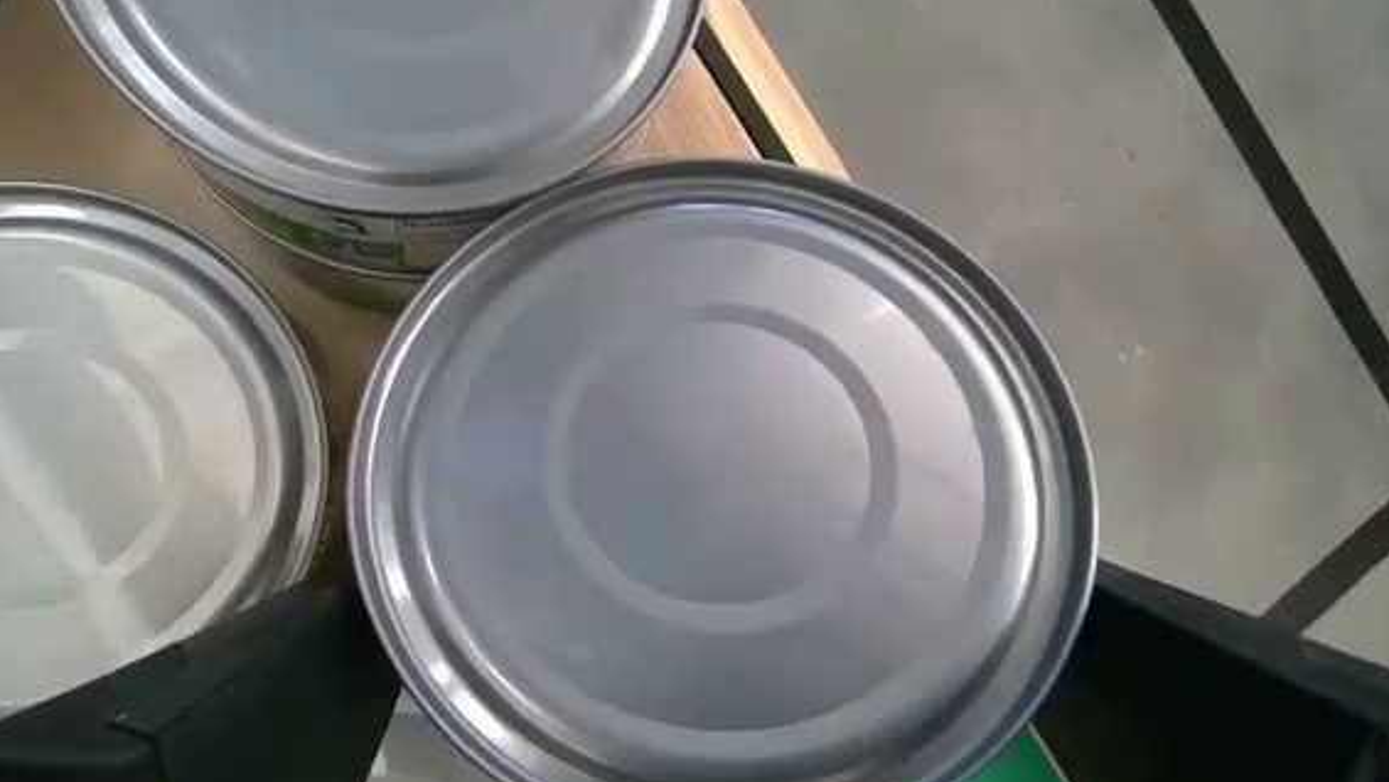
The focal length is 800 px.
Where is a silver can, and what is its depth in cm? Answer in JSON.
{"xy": [716, 493], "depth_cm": 9.6}
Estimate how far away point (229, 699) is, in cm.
6.6
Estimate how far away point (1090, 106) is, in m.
1.264
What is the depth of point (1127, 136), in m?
1.276
